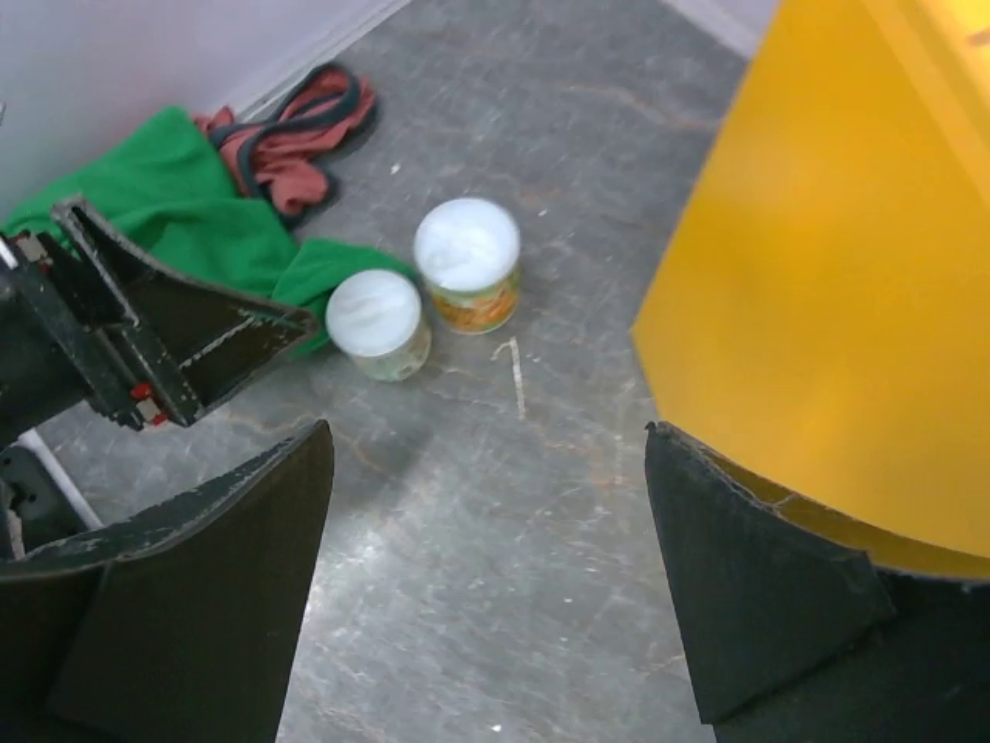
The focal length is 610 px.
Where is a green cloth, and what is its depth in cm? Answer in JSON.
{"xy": [163, 184], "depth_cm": 48.8}
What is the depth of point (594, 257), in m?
0.518
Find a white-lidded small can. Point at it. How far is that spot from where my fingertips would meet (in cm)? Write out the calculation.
Where the fingertips would meet: at (487, 441), depth ≈ 14.9 cm
White-lidded small can: at (466, 248), depth ≈ 43.1 cm
Ahead = object depth - fingertip depth = 43.1 - 14.9 = 28.2 cm
Right of the fingertips ≈ -1.8 cm
Down from the fingertips ≈ -10.6 cm
Distance = √(ahead² + right² + down²) = √(28.2² + (-1.8)² + (-10.6)²) = 30.2 cm
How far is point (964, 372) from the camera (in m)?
0.165
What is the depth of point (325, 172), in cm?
54.4
